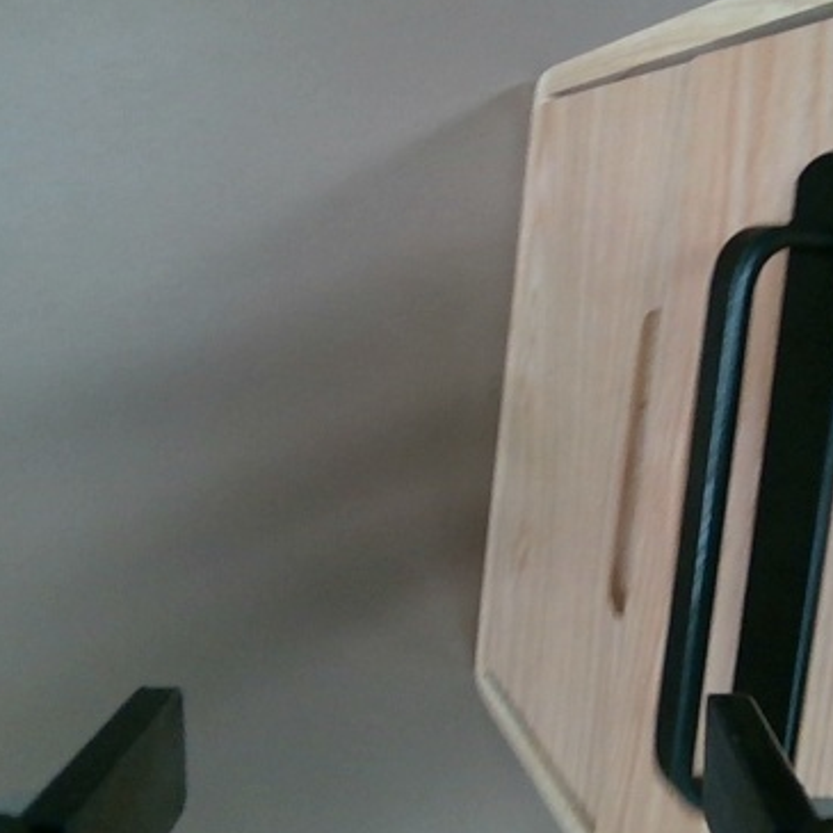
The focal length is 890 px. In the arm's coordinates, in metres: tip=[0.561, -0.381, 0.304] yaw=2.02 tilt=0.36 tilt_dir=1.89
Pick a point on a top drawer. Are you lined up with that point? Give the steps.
Top drawer: at (589, 391)
Spot straight below the gripper: (266, 366)
Gap right in the picture ~ 0.122 m
Gap up in the picture ~ 0.000 m
Picture right, in the arm's axes = (cos(yaw), sin(yaw)) = (cos(2.02), sin(2.02)) = (-0.434, 0.901)
Picture up, in the arm's axes = (-sin(yaw), cos(yaw)) = (-0.901, -0.434)
Move = gap right * picture right + gap up * picture up = 0.122 * (-0.434, 0.901) + 0.000 * (-0.901, -0.434) = (-0.053, 0.110) m
New position = tip + move = (0.561, -0.381) + (-0.053, 0.110) = (0.508, -0.271) m
Length of the move = sqrt((-0.053)**2 + 0.110**2) = 0.122 m
Lined up (within 0.02 m)? 0.122 >= 0.02, so no
